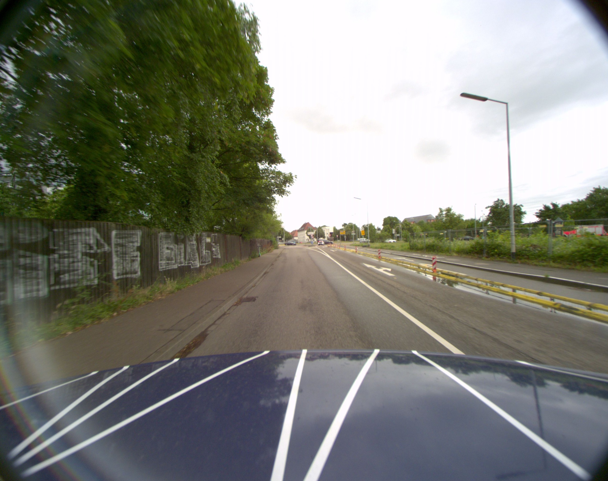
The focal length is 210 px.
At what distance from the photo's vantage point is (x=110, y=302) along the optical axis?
14.7 ft

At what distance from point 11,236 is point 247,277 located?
6911mm

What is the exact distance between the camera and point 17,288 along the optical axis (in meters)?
3.47

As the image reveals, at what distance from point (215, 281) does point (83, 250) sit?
491 cm

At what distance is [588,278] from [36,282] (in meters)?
15.0

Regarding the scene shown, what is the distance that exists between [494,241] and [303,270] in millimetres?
12028

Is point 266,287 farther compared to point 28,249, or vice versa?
point 266,287

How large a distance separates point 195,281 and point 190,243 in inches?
59.2

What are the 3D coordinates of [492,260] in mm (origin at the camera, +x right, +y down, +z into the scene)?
(11085, 1025, 12599)

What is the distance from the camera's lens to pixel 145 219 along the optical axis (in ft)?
21.8

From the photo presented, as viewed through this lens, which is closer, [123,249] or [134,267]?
[123,249]

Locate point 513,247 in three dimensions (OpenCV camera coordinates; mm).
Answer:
(10644, 215, 10889)

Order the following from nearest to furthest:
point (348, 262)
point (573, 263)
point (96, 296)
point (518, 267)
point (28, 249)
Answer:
point (28, 249), point (96, 296), point (573, 263), point (518, 267), point (348, 262)

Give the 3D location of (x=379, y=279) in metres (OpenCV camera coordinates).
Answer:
(3.06, 1.50, 8.76)

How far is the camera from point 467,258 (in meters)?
14.2

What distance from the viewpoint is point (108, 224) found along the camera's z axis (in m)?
5.63

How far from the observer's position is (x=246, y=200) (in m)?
9.54

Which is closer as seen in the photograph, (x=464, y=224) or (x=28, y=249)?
(x=28, y=249)

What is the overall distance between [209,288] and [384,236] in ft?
191

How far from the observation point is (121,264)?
5.41 m

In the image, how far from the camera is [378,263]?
48.1ft

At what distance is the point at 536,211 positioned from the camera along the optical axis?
65.3 meters

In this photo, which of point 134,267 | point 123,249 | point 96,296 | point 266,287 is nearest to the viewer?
point 96,296
